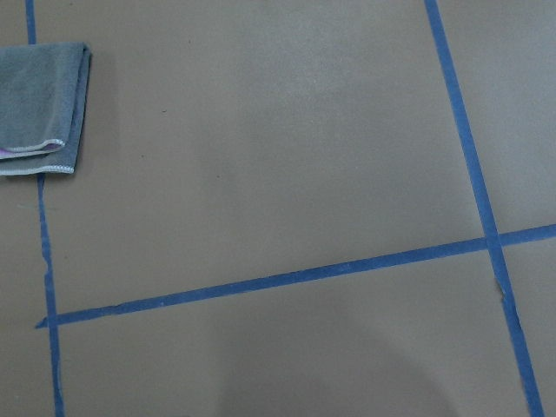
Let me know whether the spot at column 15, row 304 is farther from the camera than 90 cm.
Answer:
No
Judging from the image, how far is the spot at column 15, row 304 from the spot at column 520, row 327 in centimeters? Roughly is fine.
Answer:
45
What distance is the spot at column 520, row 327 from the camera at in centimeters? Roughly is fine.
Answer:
31
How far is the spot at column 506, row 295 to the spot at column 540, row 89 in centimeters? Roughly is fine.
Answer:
17
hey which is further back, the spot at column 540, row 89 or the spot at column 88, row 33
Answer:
spot at column 88, row 33
